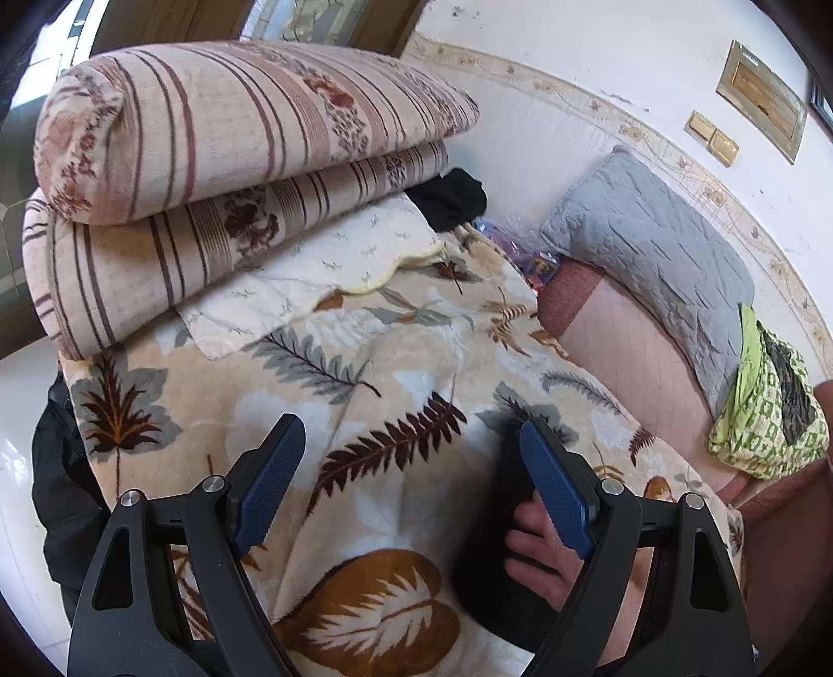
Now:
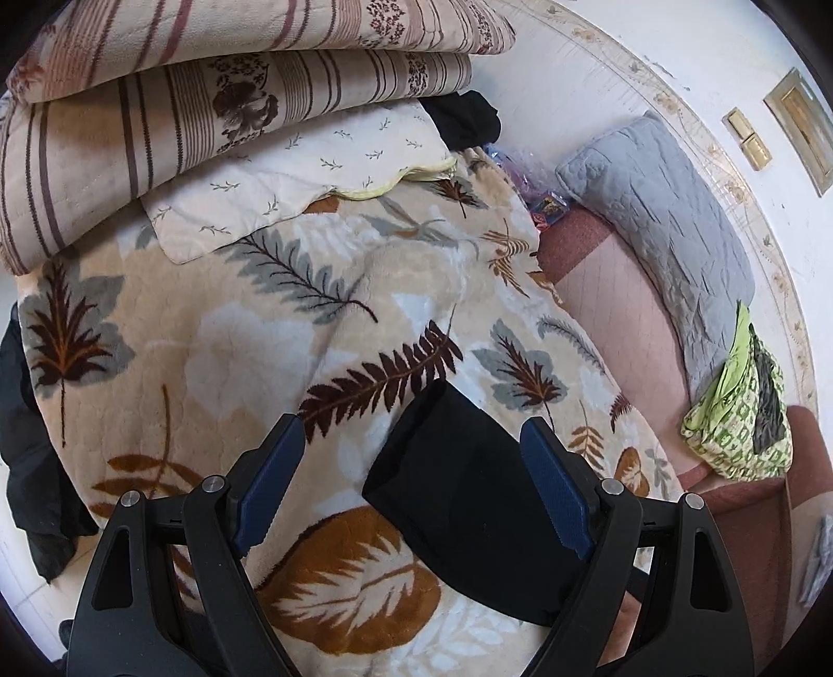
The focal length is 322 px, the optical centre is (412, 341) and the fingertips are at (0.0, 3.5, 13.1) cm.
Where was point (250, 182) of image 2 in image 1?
[265, 289]
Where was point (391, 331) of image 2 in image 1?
[394, 404]
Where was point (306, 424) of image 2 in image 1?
[327, 481]
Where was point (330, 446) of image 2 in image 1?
[348, 498]
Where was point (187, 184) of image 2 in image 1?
[213, 291]
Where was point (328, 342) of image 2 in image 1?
[341, 417]
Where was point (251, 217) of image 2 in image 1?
[270, 319]
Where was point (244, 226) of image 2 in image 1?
[264, 327]
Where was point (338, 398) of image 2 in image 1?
[352, 460]
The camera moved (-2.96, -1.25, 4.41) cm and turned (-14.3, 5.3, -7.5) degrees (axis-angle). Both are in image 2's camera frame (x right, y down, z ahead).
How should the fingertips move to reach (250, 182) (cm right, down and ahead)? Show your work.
Match in image 1: (265, 289)
Lens distortion: too large to triangulate
Estimated depth: about 23.7 cm
Right of the camera: about -14.5 cm
Down from the camera: about -14.3 cm
Offset = (right, down, depth) - fingertips = (-14.5, -14.3, 23.7) - (0.0, 3.5, 13.1) = (-14.5, -17.8, 10.6) cm
Between the fingers? no
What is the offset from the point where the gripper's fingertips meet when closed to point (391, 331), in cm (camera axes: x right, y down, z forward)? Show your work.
Match in image 1: (394, 404)
Lens distortion: small
Without the rotation = (394, 404) rotated by (14.3, -5.3, 7.5) degrees = (362, 318)
Parallax in x = 362 - 391 = -29 px
Pixels from centre = 362 - 412 = -50 px
Depth = (focal length * move right - pixels from centre * move ahead) / parallax = (322 * (-2.96) - (-50) * 4.41) / (-29) = (-953.12 - (-220.5)) / (-29) = -732.62 / (-29) = 25.3 cm
Right of the camera = (x - centre x) * depth / focal length = (391 - 412) * 25.3 / 322 = -1.7 cm
Down from the camera = (y - centre y) * depth / focal length = (331 - 341) * 25.3 / 322 = -0.8 cm
Offset = (right, down, depth) - fingertips = (-1.7, -0.8, 25.3) - (0.0, 3.5, 13.1) = (-1.7, -4.3, 12.2) cm
Between the fingers? no
